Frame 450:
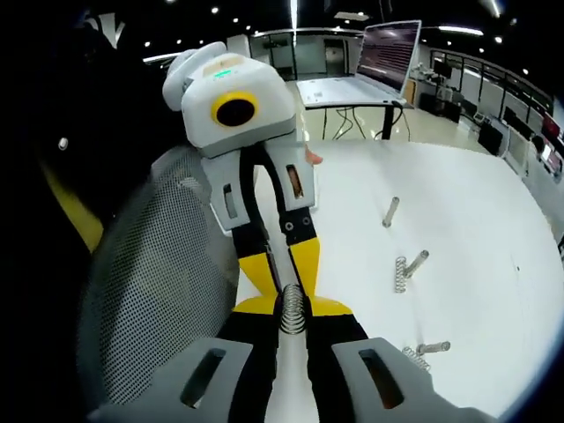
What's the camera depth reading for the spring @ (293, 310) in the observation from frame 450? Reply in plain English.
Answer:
The range from the camera to the spring @ (293, 310) in the observation from frame 450 is 4.3in.
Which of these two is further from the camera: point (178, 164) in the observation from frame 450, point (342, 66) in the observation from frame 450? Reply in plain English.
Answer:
Depth comparison of point (178, 164) in the observation from frame 450 and point (342, 66) in the observation from frame 450: the farther is point (342, 66) in the observation from frame 450.
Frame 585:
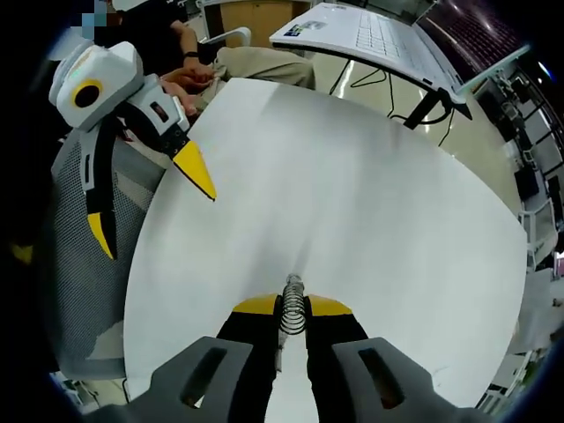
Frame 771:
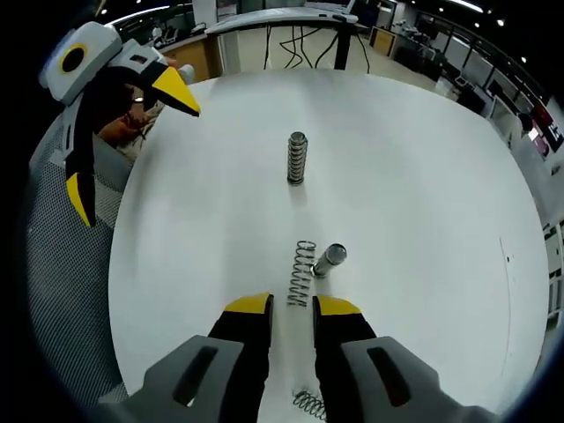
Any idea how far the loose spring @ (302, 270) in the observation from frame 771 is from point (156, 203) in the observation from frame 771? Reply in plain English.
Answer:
The vector from the loose spring @ (302, 270) in the observation from frame 771 to point (156, 203) in the observation from frame 771 has a length of 6.9in.
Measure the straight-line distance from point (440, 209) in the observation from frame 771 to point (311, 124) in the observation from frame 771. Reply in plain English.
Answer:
The distance separating point (440, 209) in the observation from frame 771 and point (311, 124) in the observation from frame 771 is roughly 7.8in.
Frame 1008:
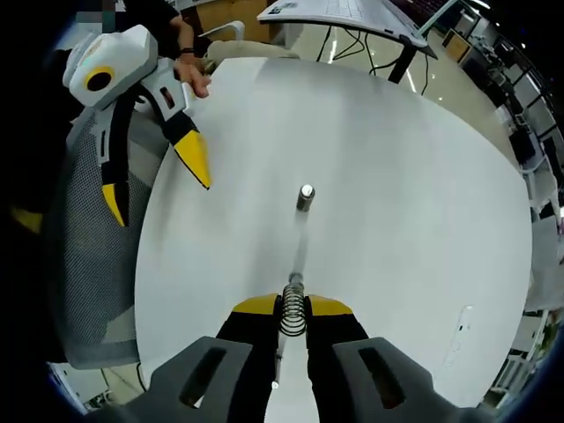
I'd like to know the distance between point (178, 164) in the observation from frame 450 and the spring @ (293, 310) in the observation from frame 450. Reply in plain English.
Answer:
The actual distance between point (178, 164) in the observation from frame 450 and the spring @ (293, 310) in the observation from frame 450 is close to 9.6in.
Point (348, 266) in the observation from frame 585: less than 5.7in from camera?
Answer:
Nope.
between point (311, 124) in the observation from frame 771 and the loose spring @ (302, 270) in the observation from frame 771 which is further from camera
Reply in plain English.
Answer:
Of point (311, 124) in the observation from frame 771 and the loose spring @ (302, 270) in the observation from frame 771, the more remote from the camera is point (311, 124) in the observation from frame 771.
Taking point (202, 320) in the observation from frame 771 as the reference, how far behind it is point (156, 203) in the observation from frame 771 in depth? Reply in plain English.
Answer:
How much farther point (156, 203) in the observation from frame 771 is than point (202, 320) in the observation from frame 771 from the camera: 1.9in.
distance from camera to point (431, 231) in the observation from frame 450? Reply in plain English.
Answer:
Point (431, 231) in the observation from frame 450 appears at a camera distance of 10.3in.
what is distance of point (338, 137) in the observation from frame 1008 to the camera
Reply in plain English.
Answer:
The camera sees point (338, 137) in the observation from frame 1008 at a depth of 9.9in.
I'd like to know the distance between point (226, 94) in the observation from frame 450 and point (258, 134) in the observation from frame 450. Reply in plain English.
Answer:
The Euclidean distance from point (226, 94) in the observation from frame 450 to point (258, 134) in the observation from frame 450 measures 1.7in.
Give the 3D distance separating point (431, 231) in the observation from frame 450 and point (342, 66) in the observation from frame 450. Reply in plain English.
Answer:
Going straight from point (431, 231) in the observation from frame 450 to point (342, 66) in the observation from frame 450 covers 215.4in.
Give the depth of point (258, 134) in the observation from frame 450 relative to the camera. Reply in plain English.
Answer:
Measured from the camera, point (258, 134) in the observation from frame 450 is 4.7in away.
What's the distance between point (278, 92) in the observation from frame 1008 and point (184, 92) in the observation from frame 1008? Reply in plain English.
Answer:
The estimated distance from point (184, 92) in the observation from frame 1008 to point (278, 92) in the observation from frame 1008 is 8.2in.
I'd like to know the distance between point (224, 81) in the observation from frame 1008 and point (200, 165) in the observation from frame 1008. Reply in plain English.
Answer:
The distance separating point (224, 81) in the observation from frame 1008 and point (200, 165) in the observation from frame 1008 is roughly 10.9in.
